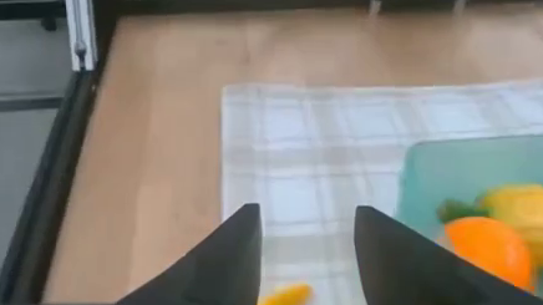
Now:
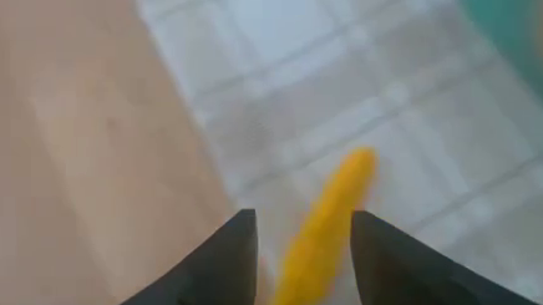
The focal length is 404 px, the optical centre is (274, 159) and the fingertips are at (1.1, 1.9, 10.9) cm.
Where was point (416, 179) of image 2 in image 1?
out of view
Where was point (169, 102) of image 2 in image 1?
[213, 218]
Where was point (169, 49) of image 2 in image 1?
[227, 191]
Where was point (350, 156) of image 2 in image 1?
[297, 285]
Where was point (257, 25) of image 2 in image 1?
[279, 200]
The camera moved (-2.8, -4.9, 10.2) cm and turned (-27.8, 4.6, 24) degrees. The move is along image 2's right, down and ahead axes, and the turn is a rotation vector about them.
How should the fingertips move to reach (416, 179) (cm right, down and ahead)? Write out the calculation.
Same point in image 1: out of view, so can't triangulate
Estimated depth ≈ 14.4 cm
Right of the camera = (x - centre x) × depth / focal length = (416 - 274) × 14.4 / 404 = 5.1 cm
Down from the camera = (y - centre y) × depth / focal length = (179 - 159) × 14.4 / 404 = 0.7 cm
Offset = (right, down, depth) - fingertips = (5.1, 0.7, 14.4) - (1.1, 1.9, 10.9) = (4.0, -1.2, 3.5) cm
Would the fingertips close on that exact spot? no
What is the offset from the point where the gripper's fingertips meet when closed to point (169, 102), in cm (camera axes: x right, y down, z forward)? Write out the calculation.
Same point in image 1: (213, 218)
Lens distortion: small
With the camera's turn undone = (213, 218) rotated by (27.8, -4.6, -24) degrees = (166, 50)
Shift in y = 50 - 102 = -52 px
Pixels from centre = 50 - 159 = -109 px
Depth = (focal length × move down - pixels from centre × move ahead) / shift = (404 × (-4.9) - (-109) × 10.2) / (-52) = (-1979.6 - (-1111.8)) / (-52) = -867.8 / (-52) = 16.7 cm
Right of the camera = (x - centre x) × depth / focal length = (169 - 274) × 16.7 / 404 = -4.3 cm
Down from the camera = (y - centre y) × depth / focal length = (102 - 159) × 16.7 / 404 = -2.4 cm
Offset = (right, down, depth) - fingertips = (-4.3, -2.4, 16.7) - (1.1, 1.9, 10.9) = (-5.4, -4.3, 5.8) cm
Would the fingertips close on that exact spot? no
